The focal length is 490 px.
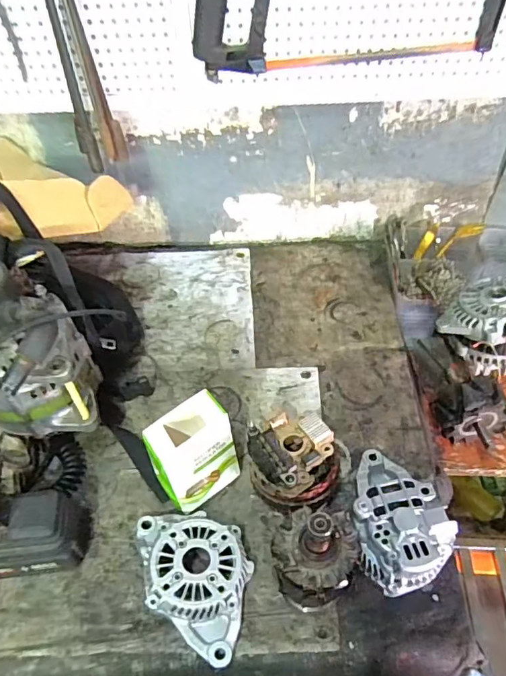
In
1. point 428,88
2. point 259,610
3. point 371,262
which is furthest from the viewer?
point 371,262

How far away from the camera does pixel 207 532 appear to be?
0.540m

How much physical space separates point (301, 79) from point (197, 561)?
69.5 centimetres

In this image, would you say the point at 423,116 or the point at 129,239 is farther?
the point at 129,239

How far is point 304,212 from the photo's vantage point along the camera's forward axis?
3.160 feet

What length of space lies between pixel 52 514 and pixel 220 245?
633mm

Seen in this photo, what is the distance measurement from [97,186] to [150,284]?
23.9 centimetres

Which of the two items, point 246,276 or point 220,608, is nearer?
point 220,608

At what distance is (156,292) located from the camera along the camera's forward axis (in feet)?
2.902

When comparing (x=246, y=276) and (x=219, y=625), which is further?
(x=246, y=276)

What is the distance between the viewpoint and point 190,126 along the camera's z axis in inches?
33.65

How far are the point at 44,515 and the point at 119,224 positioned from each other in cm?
61.4

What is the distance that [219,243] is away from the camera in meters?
1.007

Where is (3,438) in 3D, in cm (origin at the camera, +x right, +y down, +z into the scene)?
(-32.6, 13.6, 64.5)

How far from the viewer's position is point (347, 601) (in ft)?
1.687

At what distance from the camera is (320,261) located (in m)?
0.932

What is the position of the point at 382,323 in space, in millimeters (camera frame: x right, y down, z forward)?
(214, -18, 813)

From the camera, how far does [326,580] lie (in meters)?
0.427

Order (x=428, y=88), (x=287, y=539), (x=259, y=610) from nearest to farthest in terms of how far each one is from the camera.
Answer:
(x=287, y=539) → (x=259, y=610) → (x=428, y=88)

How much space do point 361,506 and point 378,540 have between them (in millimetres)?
41

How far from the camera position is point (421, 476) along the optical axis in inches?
24.51

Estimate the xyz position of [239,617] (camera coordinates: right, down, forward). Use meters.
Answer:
(-0.015, 0.302, 0.493)

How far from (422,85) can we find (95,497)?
773mm
